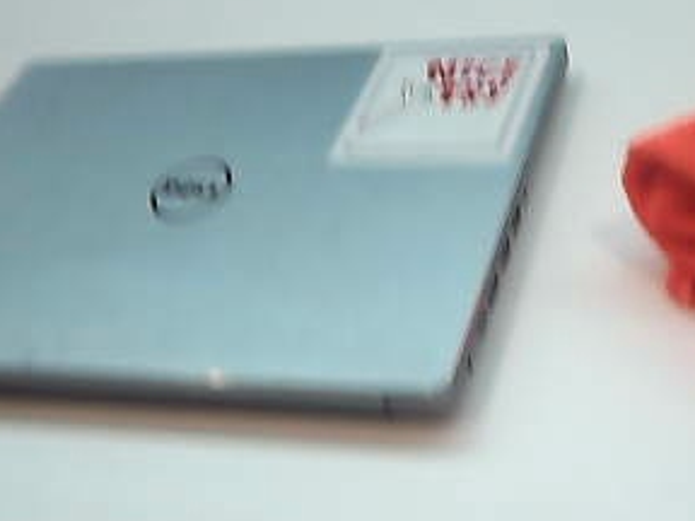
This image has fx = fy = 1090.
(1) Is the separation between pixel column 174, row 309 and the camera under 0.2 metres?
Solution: no
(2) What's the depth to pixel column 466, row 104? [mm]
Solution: around 531 millimetres
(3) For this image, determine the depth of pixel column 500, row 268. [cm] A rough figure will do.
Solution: around 46 centimetres
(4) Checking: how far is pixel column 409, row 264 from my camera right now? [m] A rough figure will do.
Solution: around 0.46 metres
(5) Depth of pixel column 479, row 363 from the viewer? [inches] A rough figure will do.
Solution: around 17 inches
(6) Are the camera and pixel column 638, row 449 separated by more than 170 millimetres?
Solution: yes
